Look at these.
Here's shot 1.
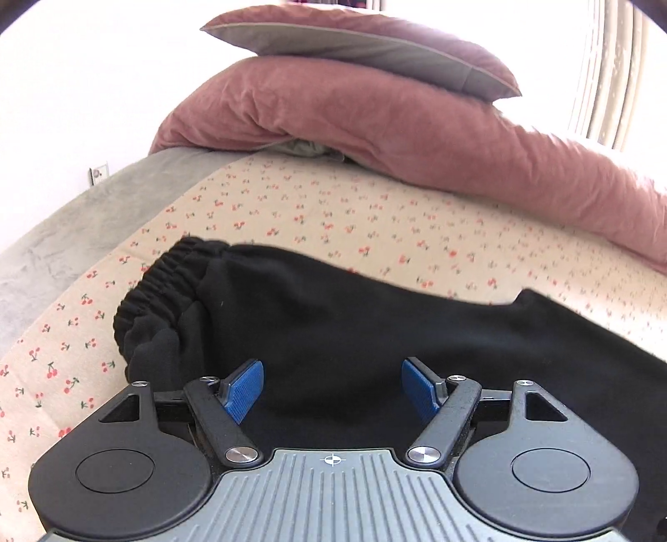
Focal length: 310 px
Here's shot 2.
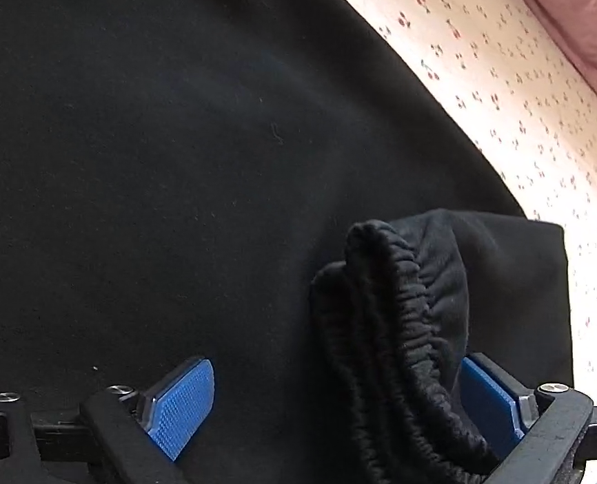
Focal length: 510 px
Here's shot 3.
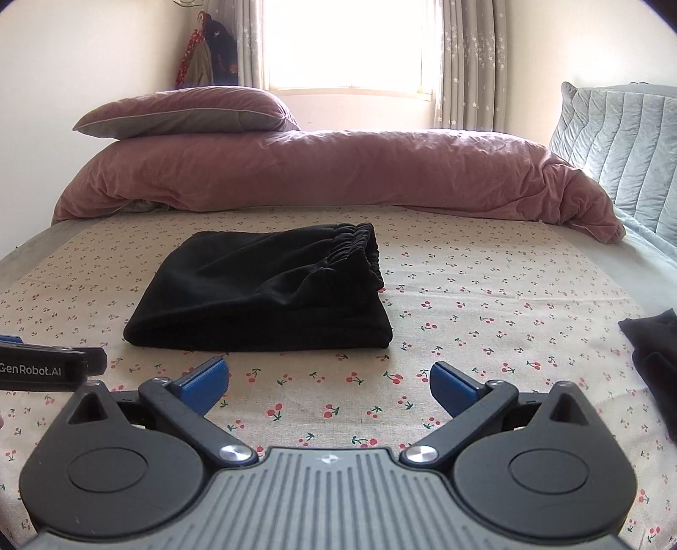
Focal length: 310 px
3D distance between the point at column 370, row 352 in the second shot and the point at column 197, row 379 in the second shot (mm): 59
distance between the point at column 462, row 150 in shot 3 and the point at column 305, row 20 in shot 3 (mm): 2225
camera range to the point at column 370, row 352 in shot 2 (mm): 157
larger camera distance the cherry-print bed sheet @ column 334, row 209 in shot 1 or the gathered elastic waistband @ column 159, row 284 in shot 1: cherry-print bed sheet
